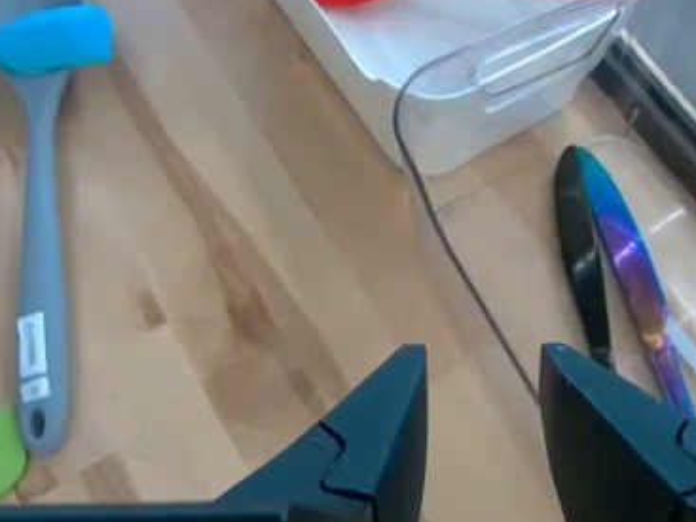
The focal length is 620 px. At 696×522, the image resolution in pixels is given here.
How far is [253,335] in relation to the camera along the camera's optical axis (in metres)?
0.307

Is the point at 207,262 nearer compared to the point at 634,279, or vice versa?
the point at 634,279

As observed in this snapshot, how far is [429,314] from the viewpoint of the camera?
30.5cm

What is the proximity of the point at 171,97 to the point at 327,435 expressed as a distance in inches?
12.88

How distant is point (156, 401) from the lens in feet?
0.979

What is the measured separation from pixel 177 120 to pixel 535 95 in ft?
0.641

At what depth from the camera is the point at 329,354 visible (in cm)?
30.1

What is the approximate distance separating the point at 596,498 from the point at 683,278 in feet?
0.873

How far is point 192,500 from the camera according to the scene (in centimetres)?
28.0

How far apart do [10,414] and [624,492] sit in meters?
0.296

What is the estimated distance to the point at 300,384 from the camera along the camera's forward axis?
0.297 meters

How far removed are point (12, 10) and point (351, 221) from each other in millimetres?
222

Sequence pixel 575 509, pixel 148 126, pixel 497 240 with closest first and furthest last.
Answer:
pixel 575 509, pixel 497 240, pixel 148 126

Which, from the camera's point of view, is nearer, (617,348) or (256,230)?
(617,348)

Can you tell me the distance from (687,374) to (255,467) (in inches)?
8.24

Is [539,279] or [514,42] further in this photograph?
[539,279]

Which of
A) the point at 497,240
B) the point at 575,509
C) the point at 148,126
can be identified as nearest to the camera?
the point at 575,509

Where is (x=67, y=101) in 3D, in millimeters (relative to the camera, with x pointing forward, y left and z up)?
(368, 154, 88)

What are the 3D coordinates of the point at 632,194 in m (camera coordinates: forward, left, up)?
(0.319, -0.154, 0.036)

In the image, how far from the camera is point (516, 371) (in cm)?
29.1

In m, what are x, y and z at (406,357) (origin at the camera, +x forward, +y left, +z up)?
(0.098, -0.010, -0.015)

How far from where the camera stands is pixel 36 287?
310mm

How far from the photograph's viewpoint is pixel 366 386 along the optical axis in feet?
0.286
